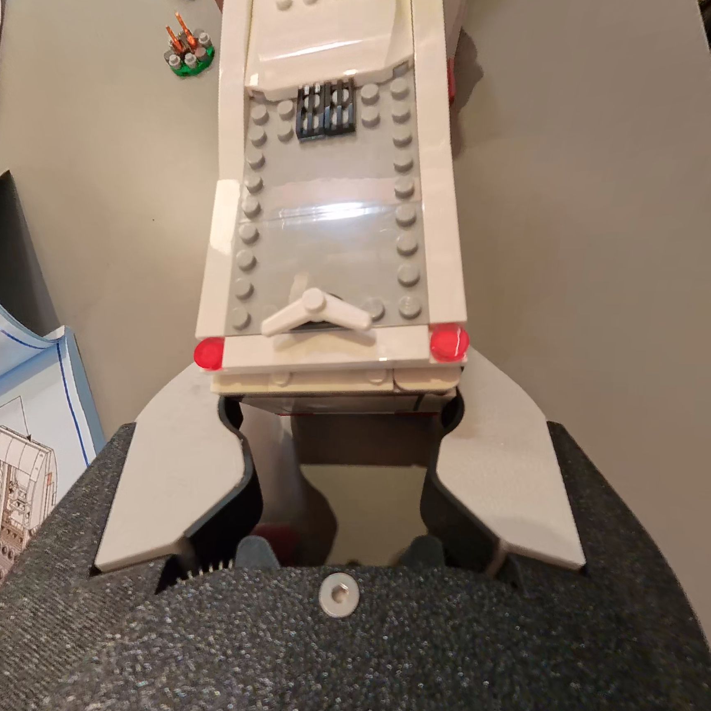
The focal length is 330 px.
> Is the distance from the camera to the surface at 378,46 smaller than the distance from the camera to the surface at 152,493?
no
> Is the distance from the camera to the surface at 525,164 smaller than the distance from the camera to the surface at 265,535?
no
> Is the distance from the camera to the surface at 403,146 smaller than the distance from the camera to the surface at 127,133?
yes
